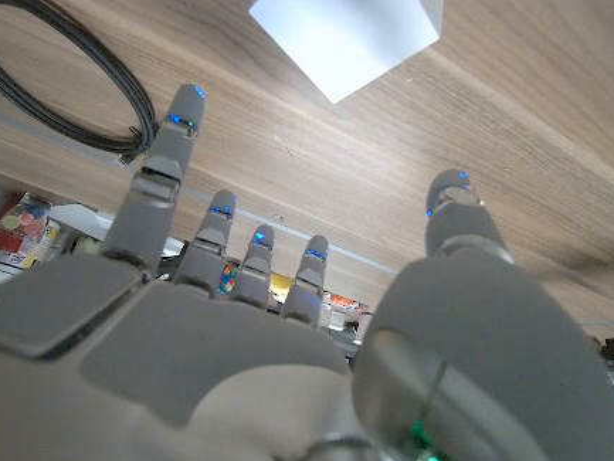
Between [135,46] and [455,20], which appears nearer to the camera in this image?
[455,20]

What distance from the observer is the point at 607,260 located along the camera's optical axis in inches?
15.40

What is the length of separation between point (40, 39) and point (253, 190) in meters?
0.25

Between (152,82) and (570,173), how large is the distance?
39.4 centimetres

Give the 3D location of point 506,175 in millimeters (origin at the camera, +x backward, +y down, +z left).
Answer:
(-301, -49, -191)

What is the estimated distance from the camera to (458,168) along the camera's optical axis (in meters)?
0.31

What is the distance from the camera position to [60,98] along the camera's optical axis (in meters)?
0.35

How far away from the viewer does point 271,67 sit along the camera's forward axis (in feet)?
0.84

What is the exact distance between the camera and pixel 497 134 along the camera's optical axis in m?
0.26

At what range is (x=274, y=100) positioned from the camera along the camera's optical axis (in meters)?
0.28

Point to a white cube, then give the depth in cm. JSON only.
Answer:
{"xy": [348, 19], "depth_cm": 14.1}

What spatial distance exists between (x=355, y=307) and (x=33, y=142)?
2.666ft

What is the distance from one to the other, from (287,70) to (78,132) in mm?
304

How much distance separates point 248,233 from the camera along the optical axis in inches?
23.14

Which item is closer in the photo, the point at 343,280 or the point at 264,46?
the point at 264,46

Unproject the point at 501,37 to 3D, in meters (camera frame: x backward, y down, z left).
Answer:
(-0.198, -0.112, -0.122)

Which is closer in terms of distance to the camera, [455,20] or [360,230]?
[455,20]

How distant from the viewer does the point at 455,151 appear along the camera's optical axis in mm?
290
